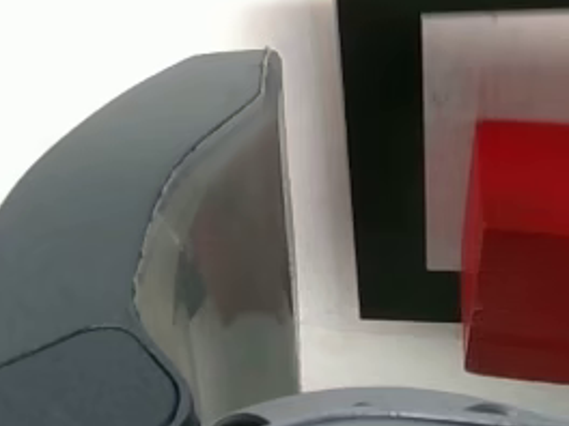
Range to point <464, 265>?
1: 36.7 cm
2: 68.6 cm
3: 10.5 cm
4: 19.6 cm
4
Work out how far point <14, 100> is from point <464, 265>.
1: 24.4 cm
2: 11.5 cm
2
Please tell me the depth of point <14, 100> as seen from the camera.
1: 5.1 cm
2: 10.2 cm
3: 2.5 cm
4: 20.5 cm
4
